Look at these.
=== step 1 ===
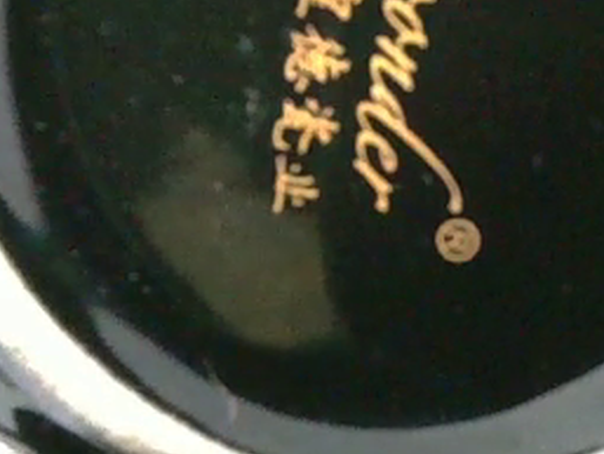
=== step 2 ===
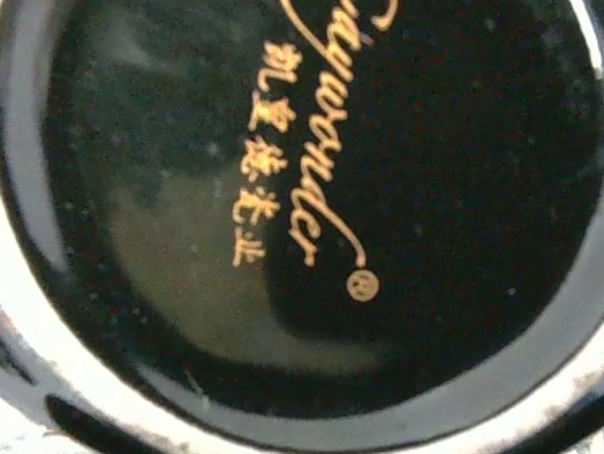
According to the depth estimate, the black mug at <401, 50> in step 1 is 0.066 metres from the camera.
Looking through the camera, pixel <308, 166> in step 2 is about 0.066 metres away.
